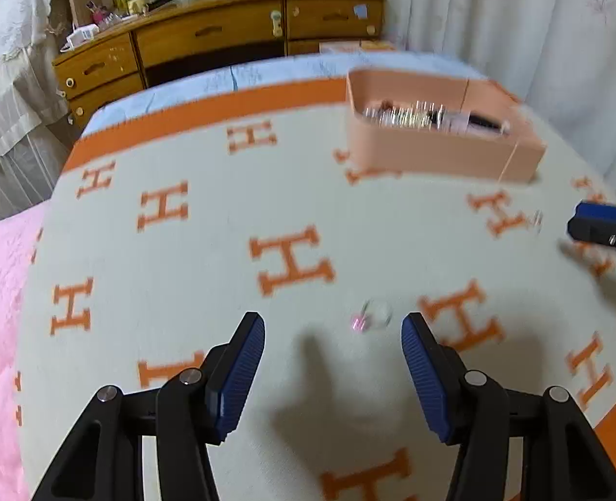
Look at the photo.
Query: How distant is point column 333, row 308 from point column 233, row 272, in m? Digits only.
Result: 0.067
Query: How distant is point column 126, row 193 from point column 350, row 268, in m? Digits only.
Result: 0.208
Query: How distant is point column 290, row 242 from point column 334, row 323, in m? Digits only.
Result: 0.063
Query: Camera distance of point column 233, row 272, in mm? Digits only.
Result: 185
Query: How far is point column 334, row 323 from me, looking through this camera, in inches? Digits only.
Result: 6.5
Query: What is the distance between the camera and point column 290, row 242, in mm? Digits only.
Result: 197
